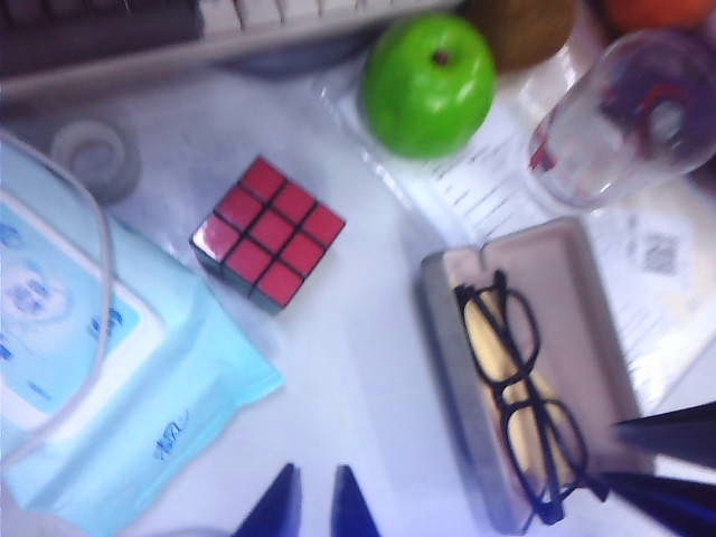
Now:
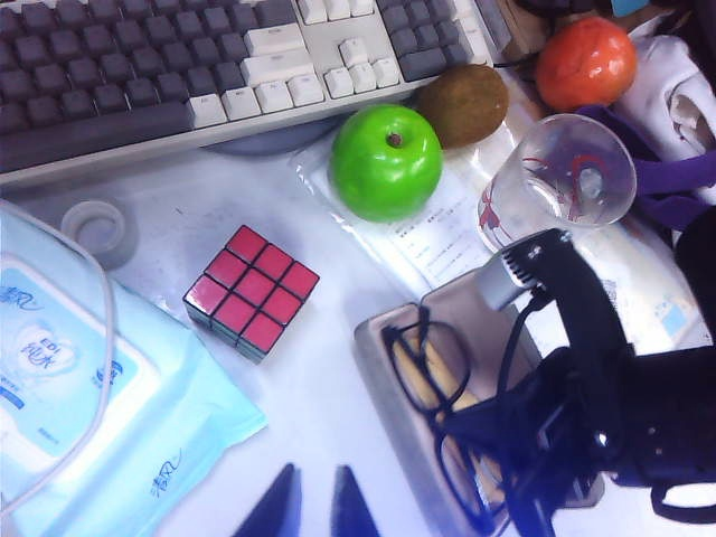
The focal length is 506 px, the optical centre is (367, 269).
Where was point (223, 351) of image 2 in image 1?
[235, 303]
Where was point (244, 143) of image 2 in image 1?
[261, 61]
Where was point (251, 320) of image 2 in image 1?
[266, 269]
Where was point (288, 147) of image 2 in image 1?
[312, 66]
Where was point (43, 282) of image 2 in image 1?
[29, 216]
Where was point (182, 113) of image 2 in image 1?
[190, 20]
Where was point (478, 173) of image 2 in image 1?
[530, 108]
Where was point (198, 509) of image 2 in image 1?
[207, 469]
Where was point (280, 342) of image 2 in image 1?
[299, 295]
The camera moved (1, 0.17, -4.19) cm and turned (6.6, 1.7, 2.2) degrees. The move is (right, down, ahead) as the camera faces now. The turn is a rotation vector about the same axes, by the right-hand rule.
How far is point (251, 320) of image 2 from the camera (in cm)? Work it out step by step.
In image 1: (266, 269)
Lens distortion: small
Corrected for the turn = (266, 269) rotated by (-6.6, -1.7, -2.2) degrees = (251, 332)
Shift in y = 332 - 320 = 12 px
Pixels from centre = 332 - 269 = 63 px
Depth = (focal length * move down - pixels from centre * move ahead) / shift = (506 * 0.17 - 63 * (-4.19)) / 12 = (86.02 - (-263.97)) / 12 = 349.99 / 12 = 29.2 cm
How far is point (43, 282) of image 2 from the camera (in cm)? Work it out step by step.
In image 1: (29, 216)
Lens distortion: small
Corrected for the turn = (29, 216) rotated by (-6.6, -1.7, -2.2) degrees = (8, 287)
Shift in x = 8 - 43 = -35 px
Pixels from centre = 8 - 367 = -359 px
Depth = (focal length * move right - pixels from centre * move ahead) / shift = (506 * 1 - (-359) * (-4.19)) / (-35) = (506 - 1504.21) / (-35) = -998.21 / (-35) = 28.5 cm
